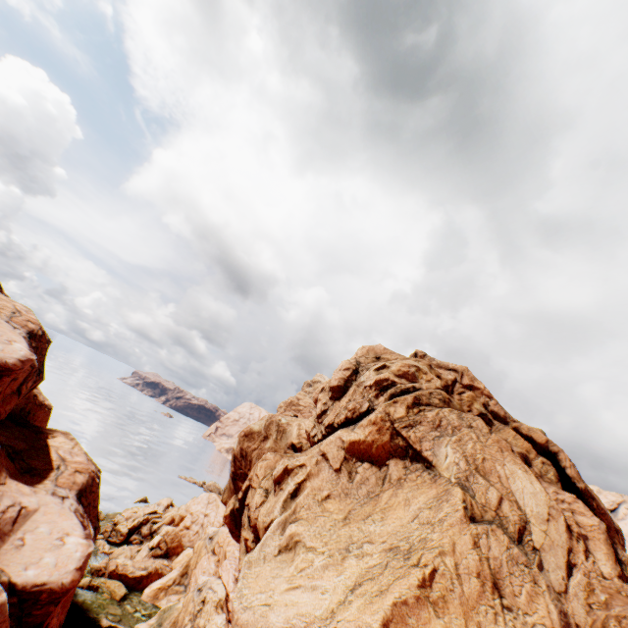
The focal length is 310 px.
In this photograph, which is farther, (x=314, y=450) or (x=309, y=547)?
(x=314, y=450)

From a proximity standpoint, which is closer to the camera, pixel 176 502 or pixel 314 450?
pixel 314 450

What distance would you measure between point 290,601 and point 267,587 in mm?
1573

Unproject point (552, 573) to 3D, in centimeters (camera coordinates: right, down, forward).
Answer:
(1446, 1570, 1900)

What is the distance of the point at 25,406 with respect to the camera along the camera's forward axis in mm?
33781

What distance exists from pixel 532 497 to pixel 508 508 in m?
2.71

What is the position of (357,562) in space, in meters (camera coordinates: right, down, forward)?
(2.43, 13.85, 17.48)

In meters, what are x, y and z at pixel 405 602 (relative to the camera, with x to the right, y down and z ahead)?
(4.46, 14.04, 15.26)

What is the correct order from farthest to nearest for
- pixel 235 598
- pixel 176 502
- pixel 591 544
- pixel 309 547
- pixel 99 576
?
pixel 176 502 → pixel 99 576 → pixel 591 544 → pixel 309 547 → pixel 235 598

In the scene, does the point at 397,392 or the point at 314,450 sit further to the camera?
the point at 397,392

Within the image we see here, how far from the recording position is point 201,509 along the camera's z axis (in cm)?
4988

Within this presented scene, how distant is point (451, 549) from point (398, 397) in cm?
1058

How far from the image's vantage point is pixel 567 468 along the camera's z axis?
94.7 ft

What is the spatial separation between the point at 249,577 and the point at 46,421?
33748mm

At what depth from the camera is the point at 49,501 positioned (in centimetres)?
2223

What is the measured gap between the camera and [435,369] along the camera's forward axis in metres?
33.2

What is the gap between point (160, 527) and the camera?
48.7 metres

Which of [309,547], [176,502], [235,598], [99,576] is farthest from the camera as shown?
[176,502]

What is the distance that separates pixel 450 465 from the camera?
73.9ft

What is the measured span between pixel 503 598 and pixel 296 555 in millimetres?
11291

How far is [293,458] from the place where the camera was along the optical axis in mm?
24094

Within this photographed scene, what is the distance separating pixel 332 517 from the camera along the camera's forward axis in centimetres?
2036

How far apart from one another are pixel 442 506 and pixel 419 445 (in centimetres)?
446
